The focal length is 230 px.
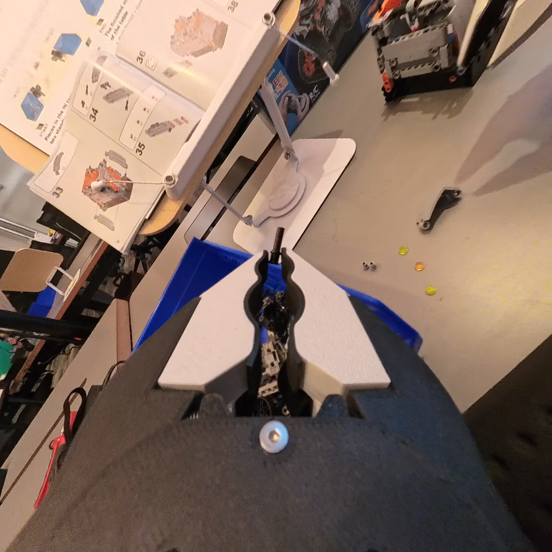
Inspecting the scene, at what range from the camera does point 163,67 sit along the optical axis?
249mm

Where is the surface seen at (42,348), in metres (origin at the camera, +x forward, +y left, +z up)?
(1.845, 1.861, -0.574)

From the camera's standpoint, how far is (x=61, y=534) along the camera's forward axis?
38mm

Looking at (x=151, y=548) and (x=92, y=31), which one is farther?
(x=92, y=31)

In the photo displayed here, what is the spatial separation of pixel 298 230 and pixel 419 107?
21.6cm

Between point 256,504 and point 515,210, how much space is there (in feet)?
0.909

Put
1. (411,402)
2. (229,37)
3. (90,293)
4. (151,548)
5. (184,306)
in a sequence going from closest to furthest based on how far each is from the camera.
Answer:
1. (151,548)
2. (411,402)
3. (184,306)
4. (229,37)
5. (90,293)

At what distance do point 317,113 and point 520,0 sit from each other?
342 millimetres

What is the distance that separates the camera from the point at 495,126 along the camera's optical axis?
0.231 metres

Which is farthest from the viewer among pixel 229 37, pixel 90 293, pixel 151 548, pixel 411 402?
pixel 90 293

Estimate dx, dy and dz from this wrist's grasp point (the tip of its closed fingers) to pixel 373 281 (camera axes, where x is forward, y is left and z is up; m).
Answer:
(0.101, -0.106, -0.021)

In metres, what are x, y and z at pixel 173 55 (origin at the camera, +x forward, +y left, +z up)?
(0.248, 0.110, 0.236)

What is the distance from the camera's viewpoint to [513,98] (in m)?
0.230

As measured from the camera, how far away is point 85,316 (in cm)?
211.6

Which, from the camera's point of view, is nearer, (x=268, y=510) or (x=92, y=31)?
(x=268, y=510)

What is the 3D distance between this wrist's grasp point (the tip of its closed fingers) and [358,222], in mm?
181

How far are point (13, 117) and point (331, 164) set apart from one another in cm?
39.3

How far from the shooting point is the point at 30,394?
6.247 ft

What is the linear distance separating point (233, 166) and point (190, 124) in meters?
0.362

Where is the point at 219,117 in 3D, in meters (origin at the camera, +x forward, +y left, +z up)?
(0.243, 0.059, 0.167)

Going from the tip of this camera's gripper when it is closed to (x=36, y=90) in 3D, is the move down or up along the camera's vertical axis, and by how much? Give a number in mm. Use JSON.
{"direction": "up", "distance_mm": 193}

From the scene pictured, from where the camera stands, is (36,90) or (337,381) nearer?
(337,381)

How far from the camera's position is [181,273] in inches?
13.21

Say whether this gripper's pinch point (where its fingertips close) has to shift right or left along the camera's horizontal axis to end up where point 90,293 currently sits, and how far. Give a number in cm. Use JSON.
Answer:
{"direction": "left", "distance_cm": 145.7}

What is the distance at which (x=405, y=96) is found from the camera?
0.317 m

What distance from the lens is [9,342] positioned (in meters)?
1.772

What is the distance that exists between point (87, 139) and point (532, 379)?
440mm
